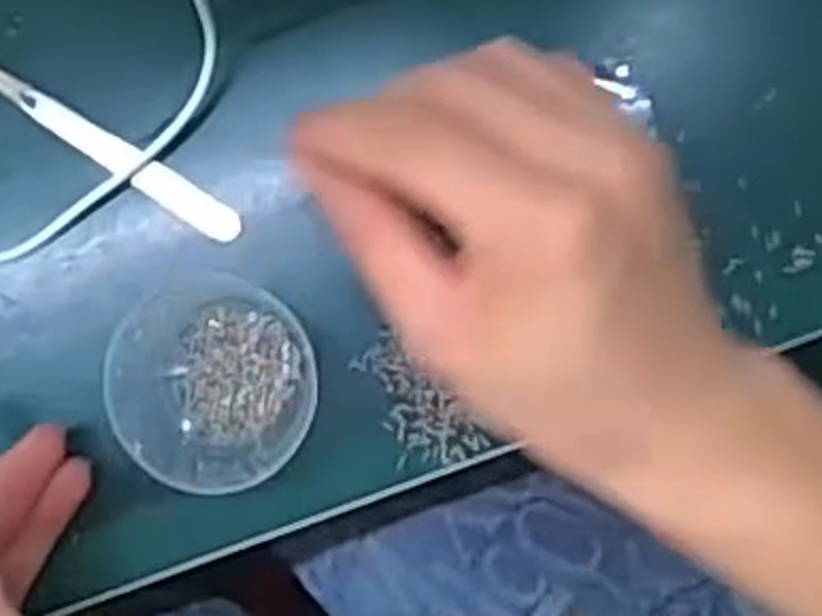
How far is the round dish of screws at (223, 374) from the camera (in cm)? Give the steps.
Edges: (212, 278), (212, 498)
Actual span ≈ 7.4 cm
Span in the image = 498 - 278 = 220 px
Focal length ≈ 1240 px
Depth = focal length × actual span / span in the image = 1240 × 7.4 / 220 = 41.7 cm
